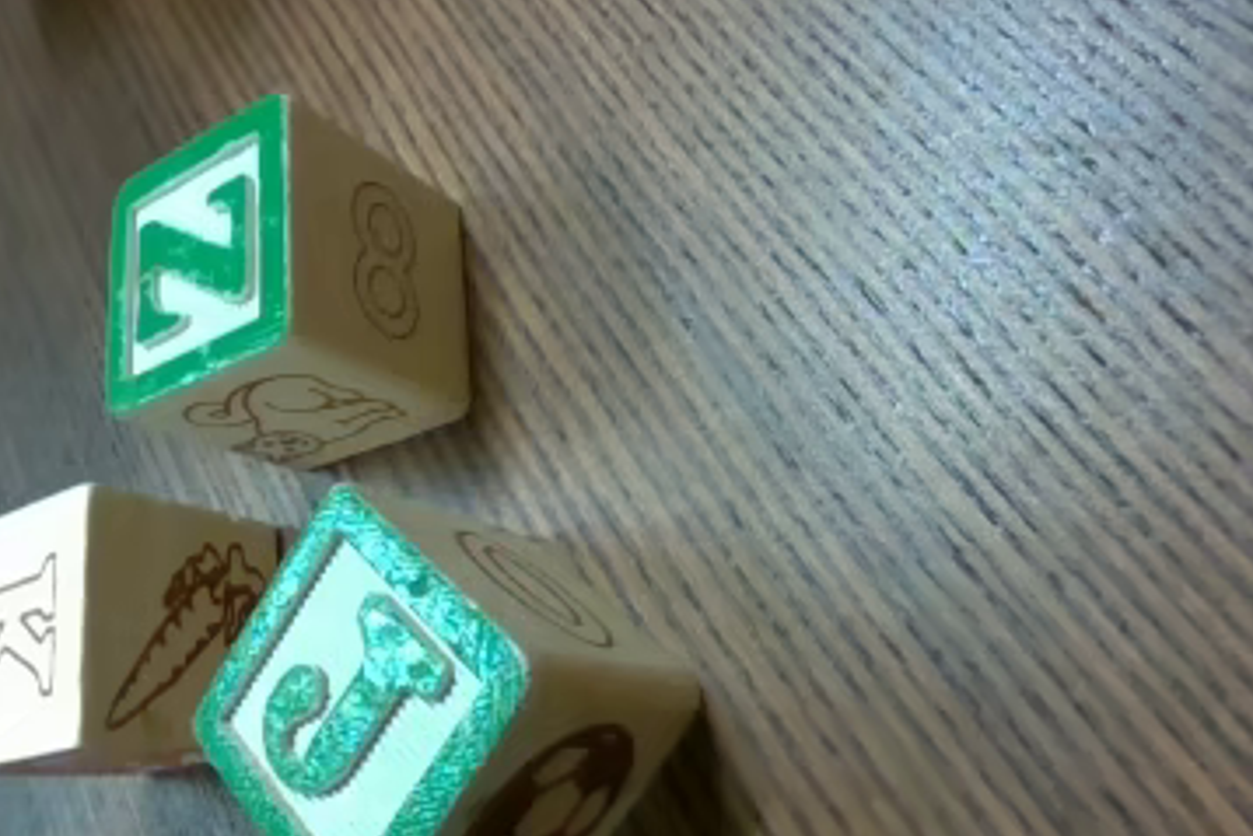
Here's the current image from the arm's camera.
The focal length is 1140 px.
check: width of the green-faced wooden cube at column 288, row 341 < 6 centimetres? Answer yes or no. Yes.
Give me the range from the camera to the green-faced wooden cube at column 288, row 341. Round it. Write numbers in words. Eleven centimetres.
